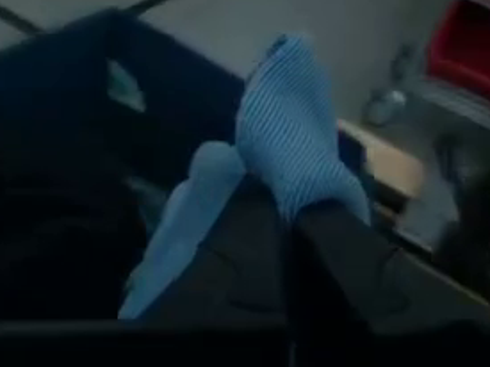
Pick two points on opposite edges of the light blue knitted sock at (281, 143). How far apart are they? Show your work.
True size ≈ 2.0 cm
Opposite edges: (242, 156), (335, 126)
Size in pixels = √((335 - 242)² + (156 - 126)²) = 98 px
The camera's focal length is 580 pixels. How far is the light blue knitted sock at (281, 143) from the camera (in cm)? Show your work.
Distance = focal length · true size / size in pixels = 580 · 2.0 / 98 = 11.8 cm
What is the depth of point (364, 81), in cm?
214.4
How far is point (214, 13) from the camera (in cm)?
229.3
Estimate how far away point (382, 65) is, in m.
2.260
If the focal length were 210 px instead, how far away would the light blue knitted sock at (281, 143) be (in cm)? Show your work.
Distance = focal length · true size / size in pixels = 210 · 2.0 / 98 = 4.3 cm
